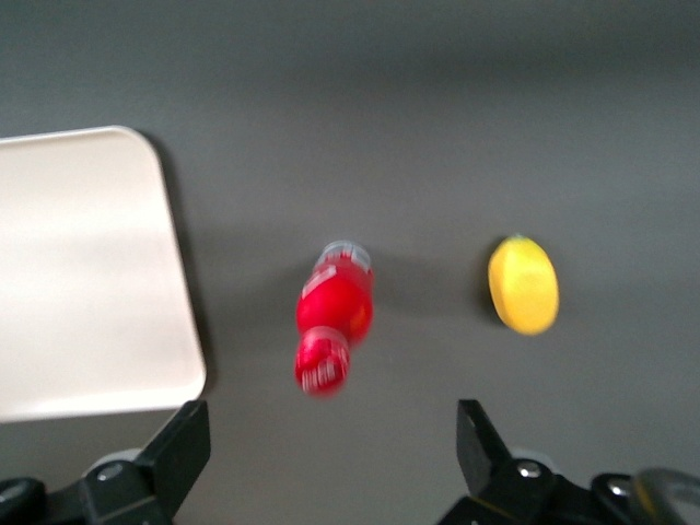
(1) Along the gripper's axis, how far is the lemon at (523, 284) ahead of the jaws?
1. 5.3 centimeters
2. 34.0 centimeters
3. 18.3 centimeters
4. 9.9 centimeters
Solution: 3
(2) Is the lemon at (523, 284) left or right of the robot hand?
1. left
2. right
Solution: 2
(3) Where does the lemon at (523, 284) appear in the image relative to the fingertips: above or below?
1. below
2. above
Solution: 2
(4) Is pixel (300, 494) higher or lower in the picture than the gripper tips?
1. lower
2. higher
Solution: 1
